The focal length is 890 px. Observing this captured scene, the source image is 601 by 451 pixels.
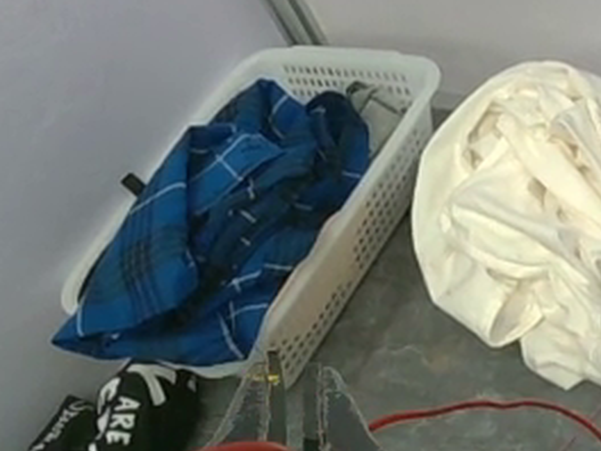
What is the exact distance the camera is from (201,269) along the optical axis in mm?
672

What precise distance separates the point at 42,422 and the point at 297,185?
0.377 meters

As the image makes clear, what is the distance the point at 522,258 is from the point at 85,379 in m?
0.463

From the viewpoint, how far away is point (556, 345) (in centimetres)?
65.0

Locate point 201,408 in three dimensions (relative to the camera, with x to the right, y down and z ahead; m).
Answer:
(-0.089, 0.165, 0.794)

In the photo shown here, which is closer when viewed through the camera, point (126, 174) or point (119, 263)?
point (119, 263)

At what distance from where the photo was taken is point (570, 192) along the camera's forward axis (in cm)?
66.3

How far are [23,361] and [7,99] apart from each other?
0.245 meters

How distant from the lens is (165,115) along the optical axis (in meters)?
0.901

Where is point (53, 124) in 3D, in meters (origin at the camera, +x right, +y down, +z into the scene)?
(-0.223, -0.091, 0.810)

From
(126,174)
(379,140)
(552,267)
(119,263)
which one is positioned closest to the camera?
(552,267)

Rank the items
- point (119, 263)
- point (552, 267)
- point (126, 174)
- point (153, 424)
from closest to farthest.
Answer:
point (552, 267) < point (119, 263) < point (153, 424) < point (126, 174)

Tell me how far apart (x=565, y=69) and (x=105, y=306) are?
1.322ft

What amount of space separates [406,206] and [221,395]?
240 millimetres

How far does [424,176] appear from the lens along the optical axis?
757 millimetres

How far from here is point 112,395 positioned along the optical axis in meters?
0.767

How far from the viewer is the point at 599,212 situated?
0.645 meters

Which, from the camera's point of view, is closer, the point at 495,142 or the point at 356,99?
the point at 495,142

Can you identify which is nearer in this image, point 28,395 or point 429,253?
point 429,253

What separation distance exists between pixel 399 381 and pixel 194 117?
0.367 meters

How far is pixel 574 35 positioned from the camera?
0.775 metres

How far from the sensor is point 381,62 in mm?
836

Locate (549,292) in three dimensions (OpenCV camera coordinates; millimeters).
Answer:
(185, 50, 655)
